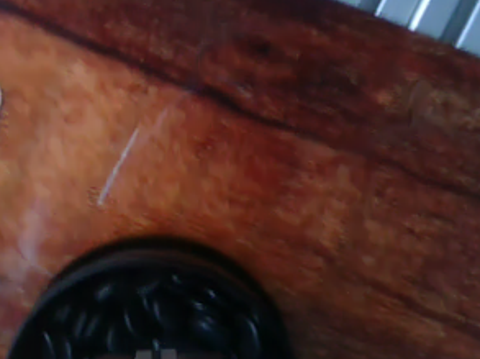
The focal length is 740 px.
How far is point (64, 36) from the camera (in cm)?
35.4
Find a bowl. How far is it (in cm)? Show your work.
Location: (151, 302)
Edge pixels: (26, 320), (275, 307)
Size in pixels = sqrt((275 - 26)^2 + (320 - 307)^2) = 249 px
True size ≈ 10.9 cm
Depth = focal length * true size / size in pixels = 740 * 10.9 / 249 = 32.4 cm
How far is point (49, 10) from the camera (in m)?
0.353
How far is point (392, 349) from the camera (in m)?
0.366
